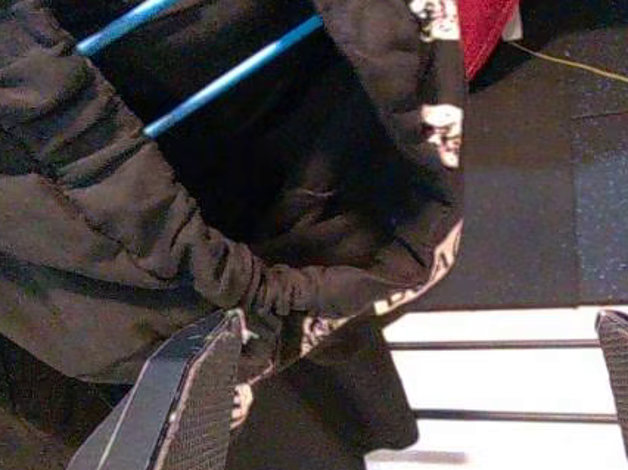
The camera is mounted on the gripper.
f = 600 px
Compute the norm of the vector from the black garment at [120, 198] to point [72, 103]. Roughly 4cm
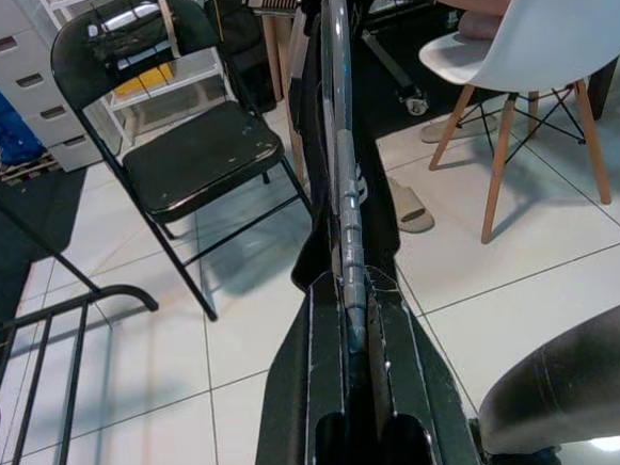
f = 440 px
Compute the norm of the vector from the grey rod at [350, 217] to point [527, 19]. Roughly 82cm
